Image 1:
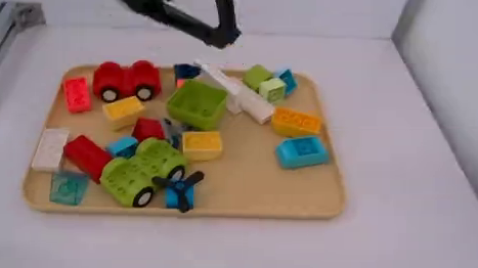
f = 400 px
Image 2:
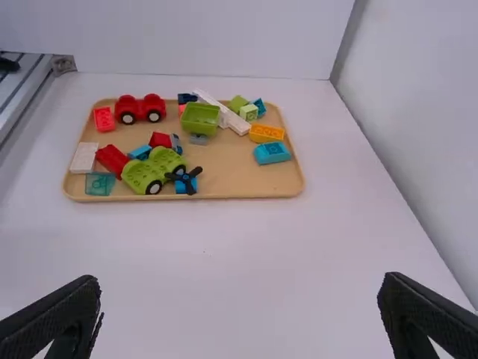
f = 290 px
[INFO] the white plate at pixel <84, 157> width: 1.4 inches.
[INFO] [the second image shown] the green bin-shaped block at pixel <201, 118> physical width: 2.8 inches.
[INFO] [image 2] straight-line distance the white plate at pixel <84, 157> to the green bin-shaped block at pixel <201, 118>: 8.3 inches.
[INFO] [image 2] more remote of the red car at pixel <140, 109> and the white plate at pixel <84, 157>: The red car.
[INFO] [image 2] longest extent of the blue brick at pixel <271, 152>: 2.4 inches.
